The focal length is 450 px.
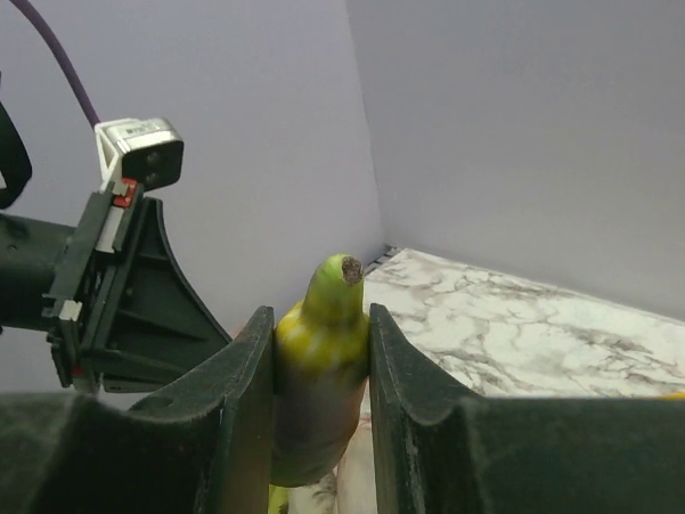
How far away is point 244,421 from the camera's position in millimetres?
90

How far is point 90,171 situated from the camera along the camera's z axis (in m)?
0.514

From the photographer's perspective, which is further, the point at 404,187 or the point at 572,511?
the point at 404,187

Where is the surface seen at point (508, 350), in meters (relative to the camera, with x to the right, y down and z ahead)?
(0.219, 0.123, 0.585)

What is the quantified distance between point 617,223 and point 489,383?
10.80 inches

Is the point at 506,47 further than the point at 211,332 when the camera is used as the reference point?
Yes

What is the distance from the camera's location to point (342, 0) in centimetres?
71.4

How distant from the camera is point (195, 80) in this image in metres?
0.576

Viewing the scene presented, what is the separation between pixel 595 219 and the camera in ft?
1.978

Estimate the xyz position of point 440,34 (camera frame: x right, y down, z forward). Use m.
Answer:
(0.140, -0.317, 0.635)

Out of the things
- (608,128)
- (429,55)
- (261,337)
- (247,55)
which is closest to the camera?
(261,337)

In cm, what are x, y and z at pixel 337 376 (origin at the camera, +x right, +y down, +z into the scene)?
(-0.1, 3.3, 12.3)

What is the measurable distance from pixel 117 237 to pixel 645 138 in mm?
568

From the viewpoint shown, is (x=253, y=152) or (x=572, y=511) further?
(x=253, y=152)

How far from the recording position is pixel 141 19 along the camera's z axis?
0.517 m

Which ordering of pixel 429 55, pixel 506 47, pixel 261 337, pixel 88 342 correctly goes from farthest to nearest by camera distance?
pixel 429 55, pixel 506 47, pixel 88 342, pixel 261 337

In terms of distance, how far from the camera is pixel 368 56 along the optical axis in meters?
0.738

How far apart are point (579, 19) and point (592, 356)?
0.401 meters

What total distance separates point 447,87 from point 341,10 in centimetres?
21.9

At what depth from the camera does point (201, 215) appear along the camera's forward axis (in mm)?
622

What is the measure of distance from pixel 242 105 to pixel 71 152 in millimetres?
231

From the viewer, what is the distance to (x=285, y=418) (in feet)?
0.433

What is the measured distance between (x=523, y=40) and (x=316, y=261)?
0.460 m
